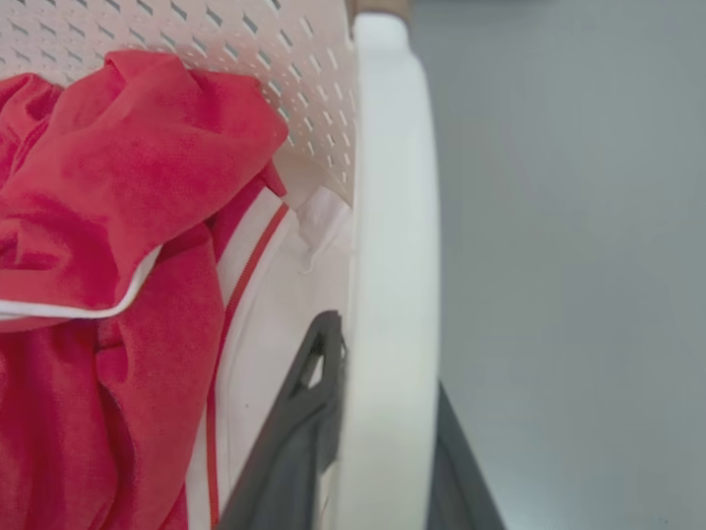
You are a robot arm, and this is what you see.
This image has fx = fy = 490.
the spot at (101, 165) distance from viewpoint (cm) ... 13.9
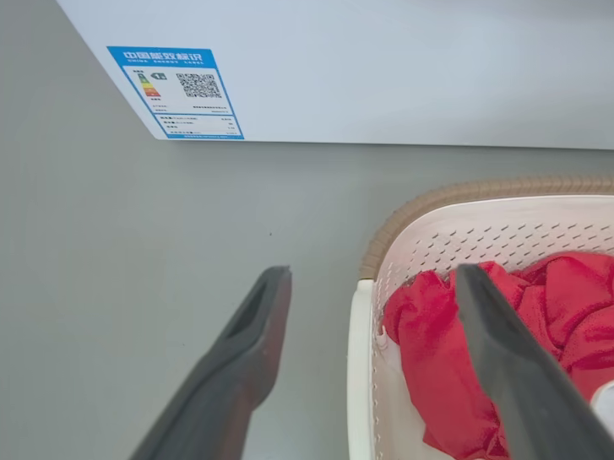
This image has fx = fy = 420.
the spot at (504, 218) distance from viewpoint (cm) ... 27.1
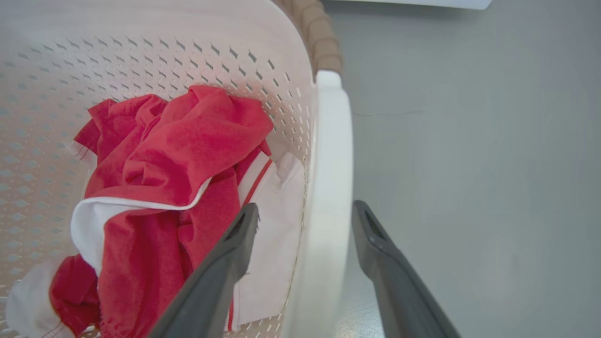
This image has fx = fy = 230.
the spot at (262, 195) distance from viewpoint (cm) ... 17.6
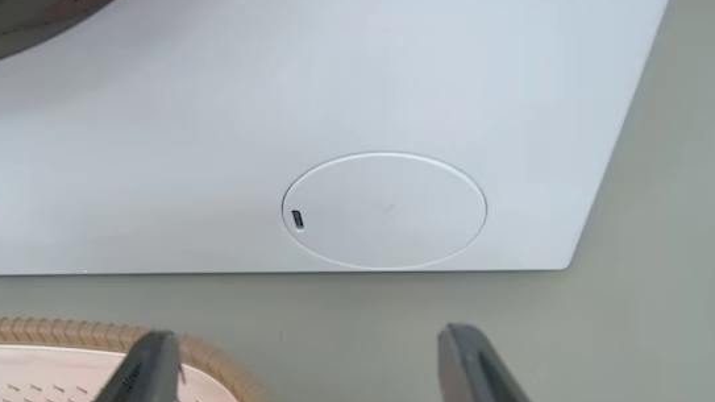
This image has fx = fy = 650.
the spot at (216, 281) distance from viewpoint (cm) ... 45.1
